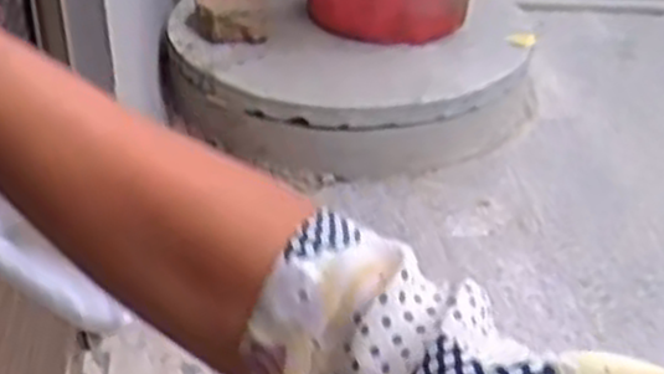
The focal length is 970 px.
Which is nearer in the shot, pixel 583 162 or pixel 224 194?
pixel 224 194

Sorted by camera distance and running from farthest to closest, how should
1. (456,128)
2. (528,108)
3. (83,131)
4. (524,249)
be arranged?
(528,108), (456,128), (524,249), (83,131)

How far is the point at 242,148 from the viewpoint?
1.497 m

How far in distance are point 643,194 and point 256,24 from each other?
648mm

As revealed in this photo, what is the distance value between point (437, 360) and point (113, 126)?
5.71 inches

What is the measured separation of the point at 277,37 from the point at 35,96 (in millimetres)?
1270

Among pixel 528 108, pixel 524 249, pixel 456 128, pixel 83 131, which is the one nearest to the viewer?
pixel 83 131

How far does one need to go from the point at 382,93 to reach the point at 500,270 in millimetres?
327

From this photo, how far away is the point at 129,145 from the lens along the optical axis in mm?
350

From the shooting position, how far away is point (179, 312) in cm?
36.9

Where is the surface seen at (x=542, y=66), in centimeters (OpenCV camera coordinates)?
(37.0, -21.2, 177.6)

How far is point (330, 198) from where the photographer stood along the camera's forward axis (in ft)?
4.675

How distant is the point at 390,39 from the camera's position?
1.586 metres

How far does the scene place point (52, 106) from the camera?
349mm

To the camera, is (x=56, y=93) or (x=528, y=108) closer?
(x=56, y=93)

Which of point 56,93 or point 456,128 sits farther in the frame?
point 456,128

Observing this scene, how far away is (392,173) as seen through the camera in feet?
4.880

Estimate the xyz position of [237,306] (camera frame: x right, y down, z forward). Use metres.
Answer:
(-0.035, 0.045, 0.362)

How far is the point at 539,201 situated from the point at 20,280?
112.9 centimetres

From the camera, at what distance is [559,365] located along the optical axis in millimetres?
293

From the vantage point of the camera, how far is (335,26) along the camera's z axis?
1618 mm

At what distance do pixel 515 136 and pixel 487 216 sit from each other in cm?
25.5

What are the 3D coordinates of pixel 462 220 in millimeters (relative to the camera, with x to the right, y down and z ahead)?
(185, 49, 1411)
